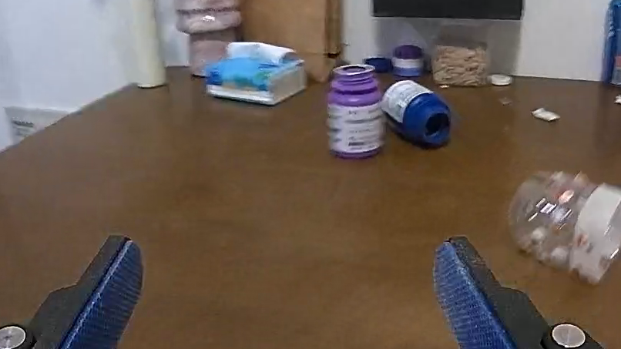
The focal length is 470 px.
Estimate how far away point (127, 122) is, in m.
0.71
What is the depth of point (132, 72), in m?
1.14
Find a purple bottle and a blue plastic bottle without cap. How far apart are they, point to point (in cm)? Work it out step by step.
Purple bottle: at (357, 120), depth ≈ 52.1 cm
Blue plastic bottle without cap: at (417, 113), depth ≈ 54.4 cm
Difference in the image plane ≈ 7.6 cm
Depth difference = 54.4 - 52.1 = 2.3 cm
Total distance = √(difference in the image plane² + depth difference²) = √(7.6² + 2.3²) = 7.9 cm
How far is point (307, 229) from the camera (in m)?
0.41
